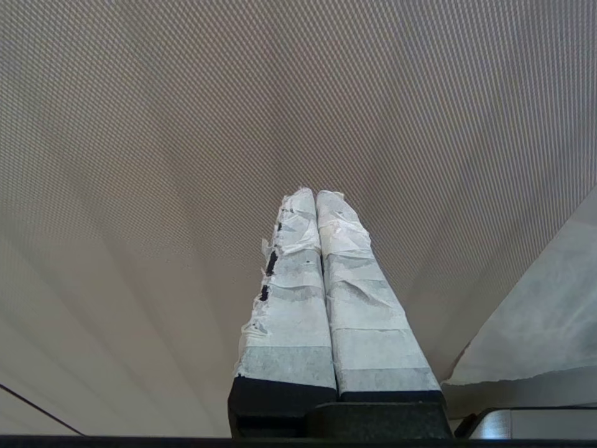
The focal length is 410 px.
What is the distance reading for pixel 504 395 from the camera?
0.614m

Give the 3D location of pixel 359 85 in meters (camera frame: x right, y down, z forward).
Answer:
(0.027, -0.062, 0.181)

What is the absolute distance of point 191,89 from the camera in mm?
175

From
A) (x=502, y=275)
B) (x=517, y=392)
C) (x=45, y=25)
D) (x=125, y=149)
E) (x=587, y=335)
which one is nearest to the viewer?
(x=45, y=25)

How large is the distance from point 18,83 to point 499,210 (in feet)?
0.849

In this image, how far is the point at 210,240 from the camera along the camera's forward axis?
0.251 m

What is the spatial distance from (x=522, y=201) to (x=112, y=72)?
0.756 feet

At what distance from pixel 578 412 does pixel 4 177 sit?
86.8 centimetres

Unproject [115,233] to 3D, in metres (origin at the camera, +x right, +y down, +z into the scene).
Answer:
(-0.111, 0.005, 0.239)

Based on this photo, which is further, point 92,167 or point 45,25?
point 92,167

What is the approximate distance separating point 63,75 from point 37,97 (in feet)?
0.058

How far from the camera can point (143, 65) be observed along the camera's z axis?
165 mm

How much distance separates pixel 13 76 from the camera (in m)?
0.162

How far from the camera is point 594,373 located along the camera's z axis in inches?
21.83

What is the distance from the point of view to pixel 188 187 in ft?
0.706

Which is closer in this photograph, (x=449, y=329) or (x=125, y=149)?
(x=125, y=149)

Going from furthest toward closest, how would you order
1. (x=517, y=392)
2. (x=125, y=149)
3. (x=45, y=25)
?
(x=517, y=392), (x=125, y=149), (x=45, y=25)

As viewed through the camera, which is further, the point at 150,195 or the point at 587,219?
the point at 587,219

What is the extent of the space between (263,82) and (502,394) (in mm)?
631

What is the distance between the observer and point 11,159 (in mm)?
192

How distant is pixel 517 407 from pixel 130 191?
71.9cm

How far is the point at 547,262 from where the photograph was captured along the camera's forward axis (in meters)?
0.344

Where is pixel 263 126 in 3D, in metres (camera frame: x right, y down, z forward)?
(-0.017, -0.046, 0.191)
